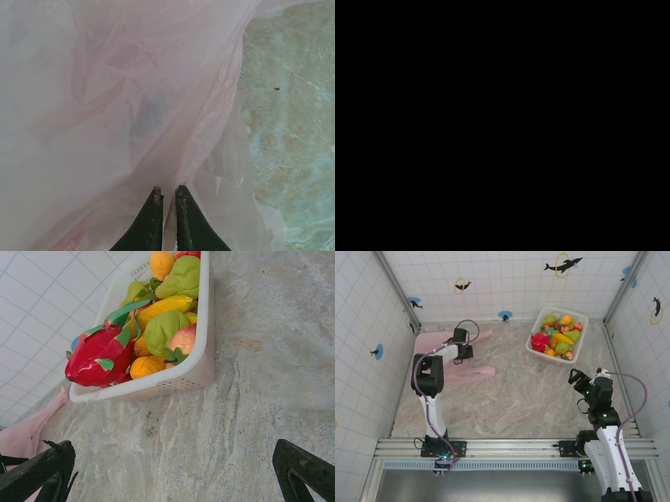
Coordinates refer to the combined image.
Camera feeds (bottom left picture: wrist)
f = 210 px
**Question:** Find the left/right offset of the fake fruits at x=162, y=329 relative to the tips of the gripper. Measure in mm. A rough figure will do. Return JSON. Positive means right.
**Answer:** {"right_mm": -15}

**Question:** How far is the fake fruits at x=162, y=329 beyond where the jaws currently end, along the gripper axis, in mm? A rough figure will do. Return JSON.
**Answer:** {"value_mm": 218}

